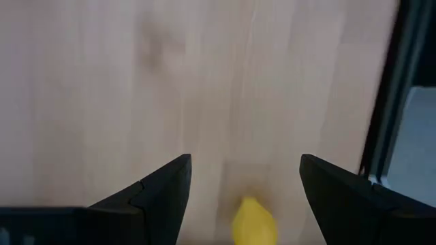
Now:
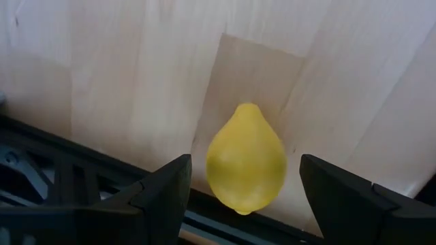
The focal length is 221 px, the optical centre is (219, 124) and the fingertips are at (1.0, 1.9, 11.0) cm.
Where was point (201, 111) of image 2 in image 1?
[218, 202]
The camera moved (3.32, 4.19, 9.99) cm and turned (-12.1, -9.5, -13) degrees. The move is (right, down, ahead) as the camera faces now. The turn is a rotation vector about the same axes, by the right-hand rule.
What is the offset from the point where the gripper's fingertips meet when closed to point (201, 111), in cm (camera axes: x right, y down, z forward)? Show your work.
In image 1: (218, 202)
Lens distortion: small
With the camera's turn undone = (218, 202) rotated by (12.1, 9.5, 13) degrees = (242, 155)
Disparity in y = 155 - 111 = 44 px
Pixels from centre = 155 - 124 = 31 px
Depth = (focal length × move down - pixels from centre × move ahead) / disparity = (221 × 4.19 - 31 × 9.99) / 44 = (925.99 - 309.69) / 44 = 616.3 / 44 = 14.0 cm
Right of the camera = (x - centre x) × depth / focal length = (201 - 219) × 14.0 / 221 = -1.1 cm
Down from the camera = (y - centre y) × depth / focal length = (111 - 124) × 14.0 / 221 = -0.8 cm
Offset = (right, down, depth) - fingertips = (-1.1, -0.8, 14.0) - (1.0, 1.9, 11.0) = (-2.1, -2.7, 3.0) cm
Between the fingers? no
